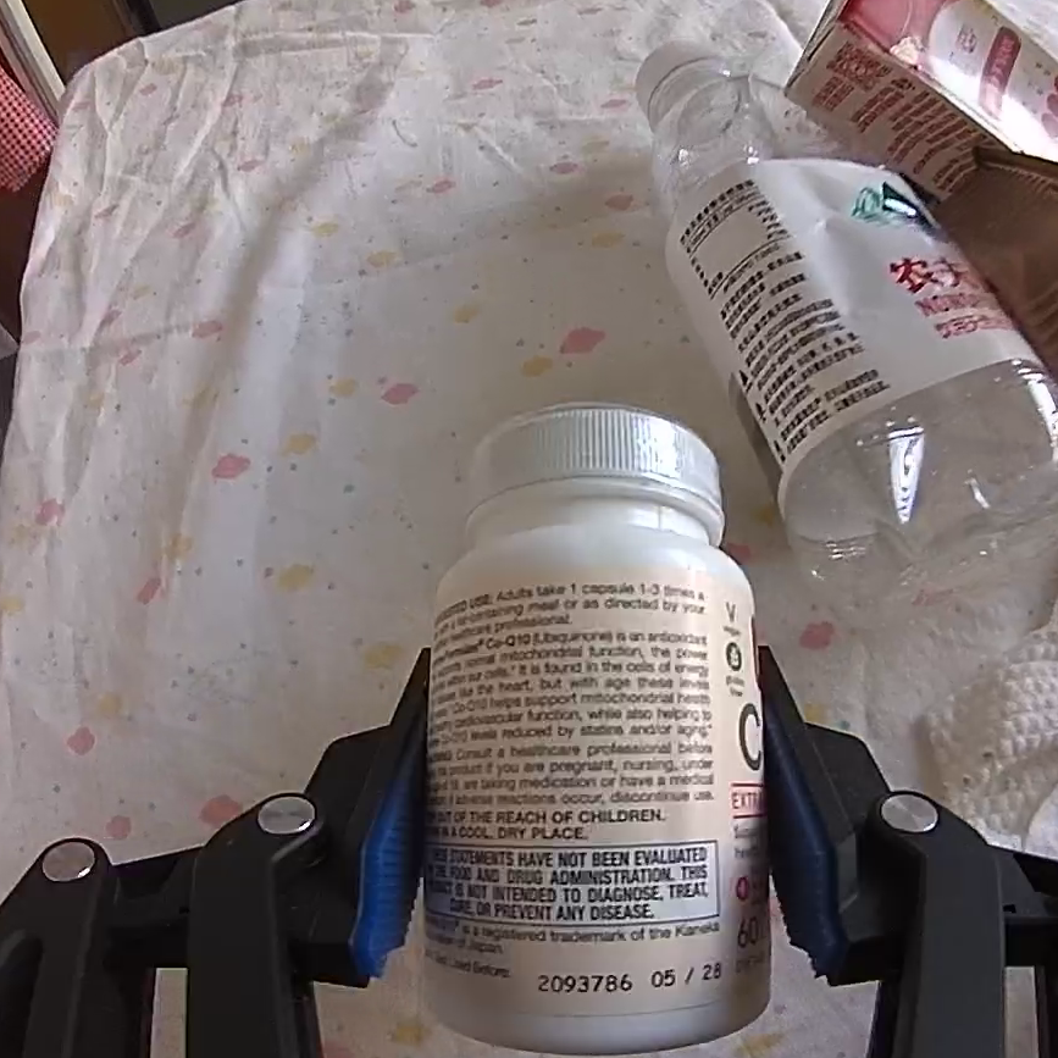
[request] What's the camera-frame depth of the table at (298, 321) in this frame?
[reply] It's roughly 205 mm from the lens.
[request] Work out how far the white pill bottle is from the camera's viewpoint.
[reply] Roughly 82 mm from the viewpoint.
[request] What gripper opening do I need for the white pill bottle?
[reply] Maybe 43 mm.
